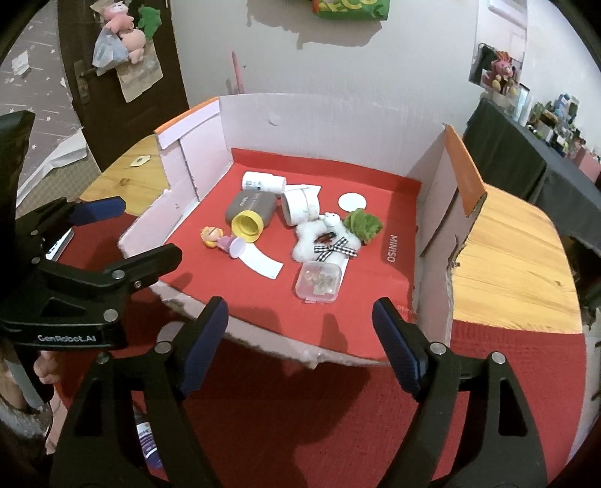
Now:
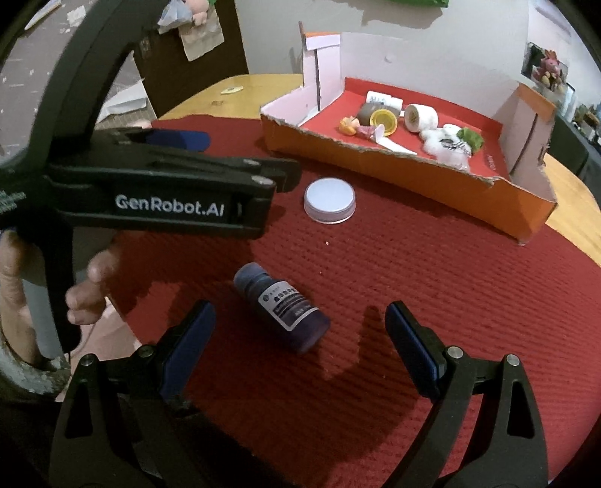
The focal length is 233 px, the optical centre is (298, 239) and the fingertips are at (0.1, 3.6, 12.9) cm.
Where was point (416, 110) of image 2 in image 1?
[287, 202]
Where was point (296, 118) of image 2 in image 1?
[167, 226]
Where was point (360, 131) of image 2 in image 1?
[219, 246]
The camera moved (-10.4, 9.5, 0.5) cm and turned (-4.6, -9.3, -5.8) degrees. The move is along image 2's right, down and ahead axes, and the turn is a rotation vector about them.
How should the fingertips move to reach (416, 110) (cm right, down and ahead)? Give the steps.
In image 1: (287, 202)
Lens distortion: too large to triangulate
Estimated depth ≈ 21.0 cm
Right of the camera ≈ 13.3 cm
Down from the camera ≈ -14.7 cm
From the fingertips = (right, down, depth) − fingertips = (13.3, -14.7, 21.0) − (0.1, 3.6, 12.9) = (13.2, -18.3, 8.1) cm
Would the fingertips close on that exact spot? no
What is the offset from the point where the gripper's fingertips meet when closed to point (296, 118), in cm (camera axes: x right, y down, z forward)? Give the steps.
In image 1: (167, 226)
Lens distortion: too large to triangulate
Estimated depth ≈ 24.6 cm
Right of the camera ≈ -0.3 cm
Down from the camera ≈ -14.1 cm
From the fingertips = (right, down, depth) − fingertips = (-0.3, -14.1, 24.6) − (0.1, 3.6, 12.9) = (-0.4, -17.7, 11.7) cm
Would the fingertips close on that exact spot? no
